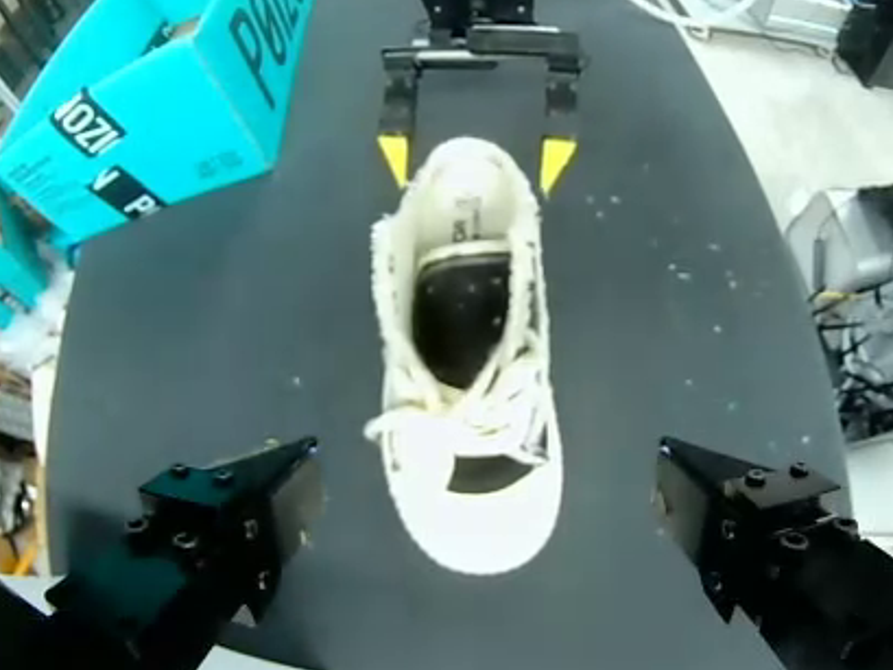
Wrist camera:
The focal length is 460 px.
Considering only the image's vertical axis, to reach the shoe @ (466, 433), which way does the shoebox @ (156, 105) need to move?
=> down
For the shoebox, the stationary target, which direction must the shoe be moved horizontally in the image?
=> left
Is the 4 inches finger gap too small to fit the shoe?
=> nope
